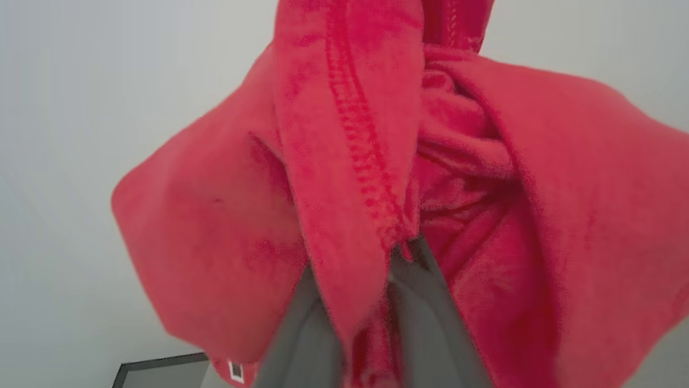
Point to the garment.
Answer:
[557,228]

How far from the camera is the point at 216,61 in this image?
17.86 inches

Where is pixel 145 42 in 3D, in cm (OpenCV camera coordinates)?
(-21.2, -16.2, 44.2)

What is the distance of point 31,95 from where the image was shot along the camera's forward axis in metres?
0.486

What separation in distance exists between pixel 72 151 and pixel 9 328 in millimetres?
370

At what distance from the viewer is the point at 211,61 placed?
0.454 m

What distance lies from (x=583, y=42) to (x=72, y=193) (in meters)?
0.656

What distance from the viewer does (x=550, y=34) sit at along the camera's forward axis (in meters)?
0.433

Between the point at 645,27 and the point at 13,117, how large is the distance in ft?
2.442

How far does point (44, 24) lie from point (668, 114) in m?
0.746

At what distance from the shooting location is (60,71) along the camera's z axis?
0.467m

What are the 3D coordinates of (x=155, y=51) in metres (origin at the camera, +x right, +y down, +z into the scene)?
(-0.204, -0.154, 0.448)

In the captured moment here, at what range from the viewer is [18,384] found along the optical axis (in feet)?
2.366

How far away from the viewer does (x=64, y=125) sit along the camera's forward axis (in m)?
0.510

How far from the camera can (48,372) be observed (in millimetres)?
771
